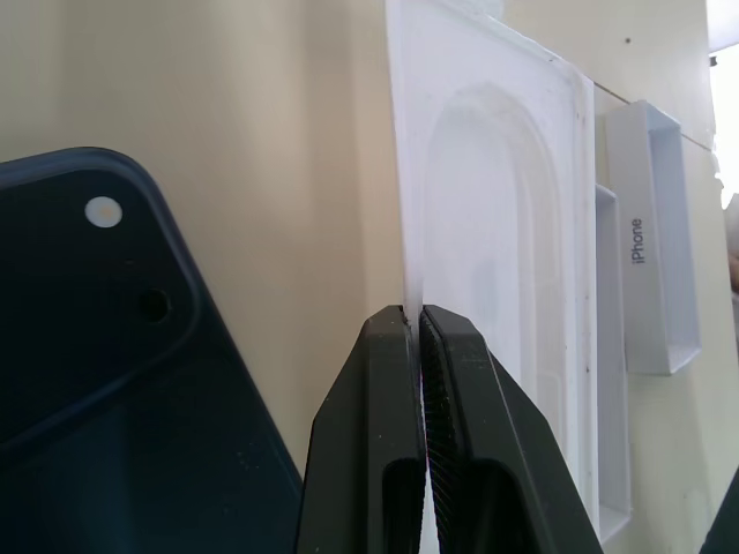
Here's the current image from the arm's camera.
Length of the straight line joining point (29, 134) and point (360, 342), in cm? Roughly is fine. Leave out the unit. 8
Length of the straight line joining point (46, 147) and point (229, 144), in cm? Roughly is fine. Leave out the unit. 4
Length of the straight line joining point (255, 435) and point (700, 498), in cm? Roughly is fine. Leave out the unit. 47
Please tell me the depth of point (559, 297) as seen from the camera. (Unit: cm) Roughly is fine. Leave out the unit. 16
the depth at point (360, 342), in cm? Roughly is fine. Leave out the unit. 8
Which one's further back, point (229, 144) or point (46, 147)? point (229, 144)
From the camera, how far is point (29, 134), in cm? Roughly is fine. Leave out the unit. 9
